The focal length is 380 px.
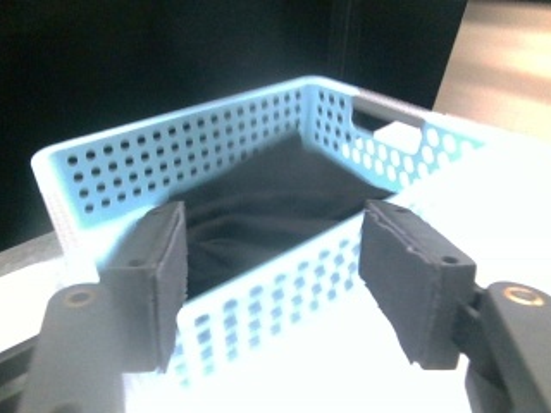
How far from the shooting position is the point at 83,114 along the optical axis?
85.3cm

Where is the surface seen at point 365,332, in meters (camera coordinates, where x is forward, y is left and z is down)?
(0.248, -0.058, 0.082)

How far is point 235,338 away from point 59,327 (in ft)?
0.482

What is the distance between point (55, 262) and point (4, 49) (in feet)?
2.249

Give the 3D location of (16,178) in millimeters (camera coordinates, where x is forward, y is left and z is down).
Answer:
(890, 659, -72)

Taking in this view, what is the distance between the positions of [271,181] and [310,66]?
2.534 feet

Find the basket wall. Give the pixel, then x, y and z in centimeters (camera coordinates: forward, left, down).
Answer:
(135, 172), at (32.6, 12.6, -3.0)

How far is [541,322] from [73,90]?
0.950 m

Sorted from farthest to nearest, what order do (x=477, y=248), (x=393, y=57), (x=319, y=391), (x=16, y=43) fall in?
(x=393, y=57) > (x=16, y=43) > (x=477, y=248) > (x=319, y=391)

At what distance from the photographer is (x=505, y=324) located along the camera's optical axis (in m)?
0.064

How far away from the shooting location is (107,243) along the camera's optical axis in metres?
0.311

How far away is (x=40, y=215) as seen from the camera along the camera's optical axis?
0.989 meters

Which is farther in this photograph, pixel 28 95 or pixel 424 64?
pixel 424 64

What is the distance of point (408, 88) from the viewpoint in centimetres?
119.4

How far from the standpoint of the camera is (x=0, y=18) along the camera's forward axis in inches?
27.32

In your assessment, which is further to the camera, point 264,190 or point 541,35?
point 541,35

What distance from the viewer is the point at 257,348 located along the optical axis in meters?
0.217

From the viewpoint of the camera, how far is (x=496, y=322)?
0.217ft
